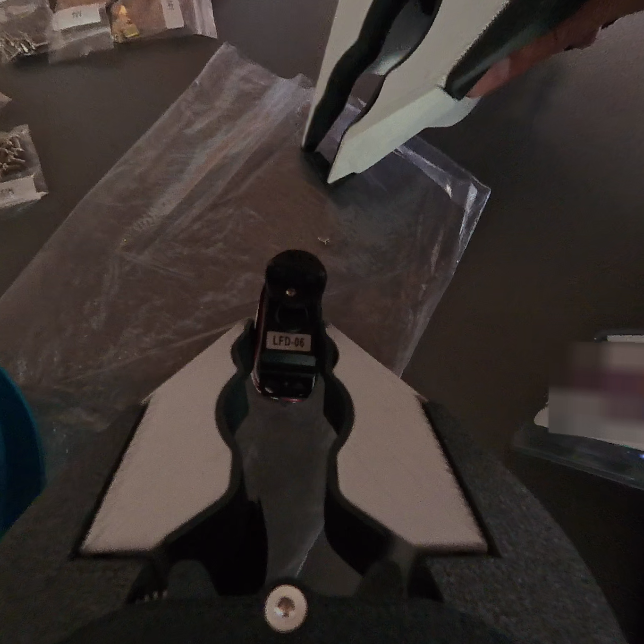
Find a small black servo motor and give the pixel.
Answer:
[289,340]

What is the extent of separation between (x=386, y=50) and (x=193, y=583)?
220 millimetres

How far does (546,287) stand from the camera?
0.631 ft

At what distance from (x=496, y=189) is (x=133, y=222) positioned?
18.5cm

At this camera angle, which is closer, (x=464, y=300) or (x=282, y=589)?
(x=282, y=589)

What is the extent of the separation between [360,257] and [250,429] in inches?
3.81

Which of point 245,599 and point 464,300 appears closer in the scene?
point 245,599

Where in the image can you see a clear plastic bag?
(182, 262)

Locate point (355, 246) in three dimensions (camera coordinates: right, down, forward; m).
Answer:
(0.015, -0.035, 0.193)

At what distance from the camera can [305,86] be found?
230 millimetres

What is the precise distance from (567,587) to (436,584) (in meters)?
0.020

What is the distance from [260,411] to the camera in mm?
158

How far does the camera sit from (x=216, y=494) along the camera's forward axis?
0.218 ft

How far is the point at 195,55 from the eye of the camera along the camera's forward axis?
0.233 meters

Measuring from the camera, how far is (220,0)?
0.826 feet

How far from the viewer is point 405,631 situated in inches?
1.81

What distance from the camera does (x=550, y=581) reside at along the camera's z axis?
57 mm

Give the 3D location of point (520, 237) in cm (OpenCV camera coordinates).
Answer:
(9.6, -3.9, 20.2)
